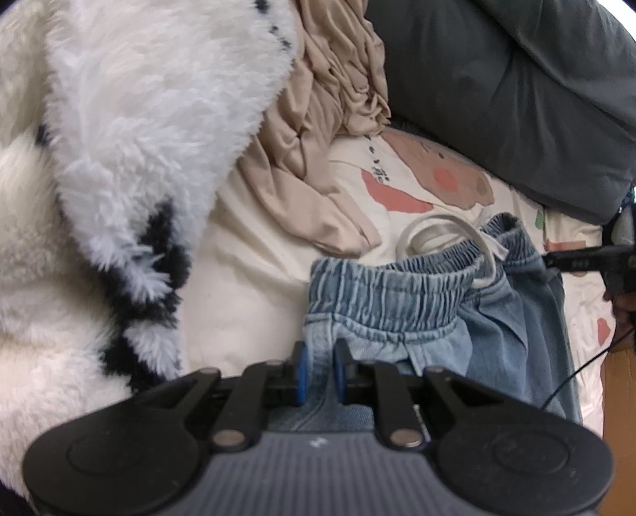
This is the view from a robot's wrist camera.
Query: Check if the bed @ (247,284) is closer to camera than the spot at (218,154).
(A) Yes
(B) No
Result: (B)
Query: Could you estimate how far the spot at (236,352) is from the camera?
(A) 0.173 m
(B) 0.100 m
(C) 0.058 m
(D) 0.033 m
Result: (A)
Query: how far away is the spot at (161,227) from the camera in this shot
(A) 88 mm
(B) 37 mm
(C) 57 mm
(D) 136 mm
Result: (A)
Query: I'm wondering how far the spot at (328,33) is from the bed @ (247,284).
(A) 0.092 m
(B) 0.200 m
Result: (B)
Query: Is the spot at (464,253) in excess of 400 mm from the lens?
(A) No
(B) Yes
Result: (A)
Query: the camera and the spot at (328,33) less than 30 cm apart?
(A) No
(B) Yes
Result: (B)
